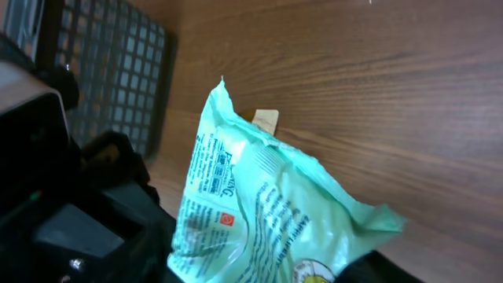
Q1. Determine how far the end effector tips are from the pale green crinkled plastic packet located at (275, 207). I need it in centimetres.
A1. Roughly 2.4 centimetres.

